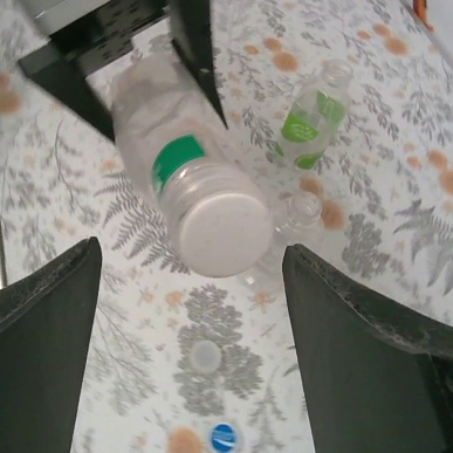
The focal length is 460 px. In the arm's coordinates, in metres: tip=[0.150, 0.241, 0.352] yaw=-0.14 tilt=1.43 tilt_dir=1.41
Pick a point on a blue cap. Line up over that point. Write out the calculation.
Blue cap: at (224, 438)
Where the gripper would land: (143, 402)
Error right in the image ≈ 0.076 m
Error up in the image ≈ -0.031 m
Image right, in the arm's axes = (cos(yaw), sin(yaw)) = (cos(-0.14), sin(-0.14)) = (0.990, -0.140)
Image up, in the arm's axes = (-sin(yaw), cos(yaw)) = (0.140, 0.990)
Move = error right × image right + error up × image up = 0.076 × (0.990, -0.140) + (-0.031) × (0.140, 0.990) = (0.071, -0.041) m
New position = tip + move = (0.150, 0.241) + (0.071, -0.041) = (0.221, 0.200) m
Distance to move = √(0.071² + (-0.041)²) = 0.082 m
Lined up before the move (within 0.02 m)? 0.082 ≥ 0.02, so no
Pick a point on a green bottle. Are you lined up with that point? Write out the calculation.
Green bottle: at (315, 118)
Where the gripper would land: (143, 402)
Error right in the image ≈ 0.166 m
Error up in the image ≈ 0.275 m
Image right, in the arm's axes = (cos(yaw), sin(yaw)) = (cos(-0.14), sin(-0.14)) = (0.990, -0.140)
Image up, in the arm's axes = (-sin(yaw), cos(yaw)) = (0.140, 0.990)
Move = error right × image right + error up × image up = 0.166 × (0.990, -0.140) + 0.275 × (0.140, 0.990) = (0.203, 0.249) m
New position = tip + move = (0.150, 0.241) + (0.203, 0.249) = (0.353, 0.490) m
Distance to move = √(0.203² + 0.249²) = 0.321 m
Lined up (within 0.02 m)? 0.321 ≥ 0.02, so no
